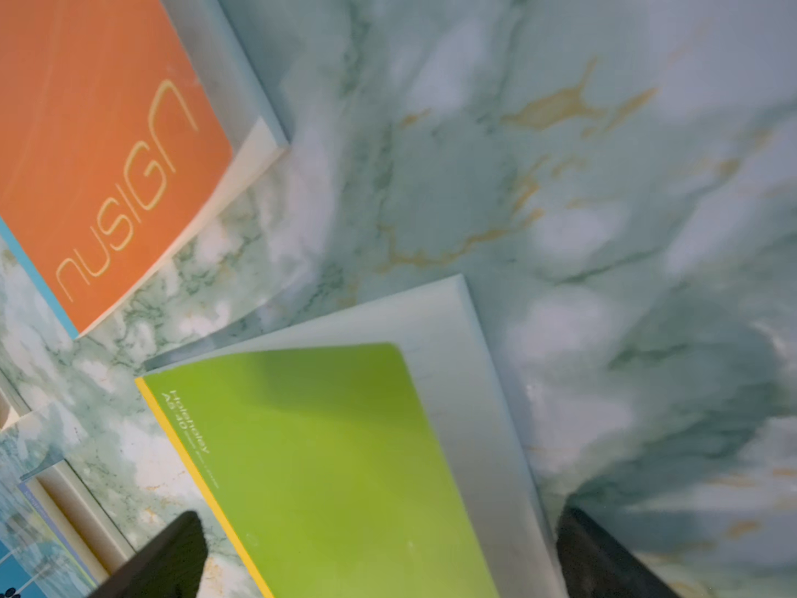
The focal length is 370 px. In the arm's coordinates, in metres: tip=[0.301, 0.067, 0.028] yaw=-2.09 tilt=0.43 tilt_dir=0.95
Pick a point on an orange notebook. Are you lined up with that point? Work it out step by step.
Orange notebook: pixel (56, 91)
Spot straight below the gripper: (396, 475)
Error right in the picture: about -0.108 m
Error up in the picture: about 0.097 m
Picture right, in the arm's axes = (cos(yaw), sin(yaw)) = (cos(-2.09), sin(-2.09)) = (-0.496, -0.868)
Picture up, in the arm's axes = (-sin(yaw), cos(yaw)) = (0.868, -0.496)
Move = error right * picture right + error up * picture up = -0.108 * (-0.496, -0.868) + 0.097 * (0.868, -0.496) = (0.138, 0.046) m
Target = tip + move = (0.301, 0.067) + (0.138, 0.046) = (0.439, 0.113) m
Distance to move = sqrt(0.138^2 + 0.046^2) = 0.145 m
Lined up (within 0.02 m)? 0.145 >= 0.02, so no
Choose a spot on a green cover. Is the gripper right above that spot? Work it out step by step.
Green cover: pixel (302, 432)
Spot straight below the gripper: (396, 475)
Error right in the picture: about -0.034 m
Error up in the picture: about 0.003 m
Picture right, in the arm's axes = (cos(yaw), sin(yaw)) = (cos(-2.09), sin(-2.09)) = (-0.496, -0.868)
Picture up, in the arm's axes = (-sin(yaw), cos(yaw)) = (0.868, -0.496)
Move = error right * picture right + error up * picture up = -0.034 * (-0.496, -0.868) + 0.003 * (0.868, -0.496) = (0.019, 0.028) m
Target = tip + move = (0.301, 0.067) + (0.019, 0.028) = (0.320, 0.095) m
Distance to move = sqrt(0.019^2 + 0.028^2) = 0.034 m
Lined up (within 0.02 m)? 0.034 >= 0.02, so no
